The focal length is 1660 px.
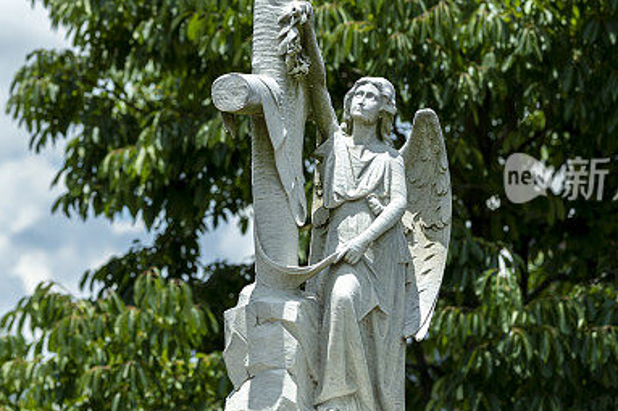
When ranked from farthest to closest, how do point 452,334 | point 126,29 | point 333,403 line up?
point 126,29 > point 452,334 > point 333,403

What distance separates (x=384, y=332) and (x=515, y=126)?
5.03 metres

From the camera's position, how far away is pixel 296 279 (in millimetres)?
7848

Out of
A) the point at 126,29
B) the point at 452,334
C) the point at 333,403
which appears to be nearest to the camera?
the point at 333,403

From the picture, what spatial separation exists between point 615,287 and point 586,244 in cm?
88

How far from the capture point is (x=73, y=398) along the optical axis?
482 inches

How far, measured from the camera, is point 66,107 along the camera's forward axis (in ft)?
44.7

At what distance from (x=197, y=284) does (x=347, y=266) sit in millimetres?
5370

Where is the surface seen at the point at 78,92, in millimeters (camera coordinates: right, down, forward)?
(-1898, -929, 13534)

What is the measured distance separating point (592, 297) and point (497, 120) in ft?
6.60

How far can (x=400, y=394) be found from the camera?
7991mm

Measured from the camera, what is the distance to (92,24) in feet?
43.3

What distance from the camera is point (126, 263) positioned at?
13.5 meters

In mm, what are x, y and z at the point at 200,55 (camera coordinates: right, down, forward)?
(-792, -1100, 12099)

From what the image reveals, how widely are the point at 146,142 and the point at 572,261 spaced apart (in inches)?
135

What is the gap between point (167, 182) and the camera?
12731 millimetres

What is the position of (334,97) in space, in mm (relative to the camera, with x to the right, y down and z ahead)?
(198, -831, 12746)

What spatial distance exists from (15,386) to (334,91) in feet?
10.9

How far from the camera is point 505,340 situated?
11257mm

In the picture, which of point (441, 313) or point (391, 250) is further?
point (441, 313)

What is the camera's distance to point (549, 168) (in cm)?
1276

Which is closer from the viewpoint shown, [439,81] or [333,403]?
[333,403]
